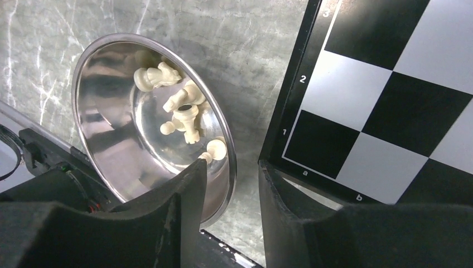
Q1. Is the right half of the image free of the white pawn located at (151, 77)?
1) no
2) yes
A1. 2

Q2. Would the horizontal pixel coordinate of the centre be larger than that of the black-and-white checkered board located at (383, 127)?
1) yes
2) no
A2. 2

Q3. If you stood in front of the camera looking at it, would the white pawn located at (151, 77) be on your left?
1) yes
2) no
A3. 2

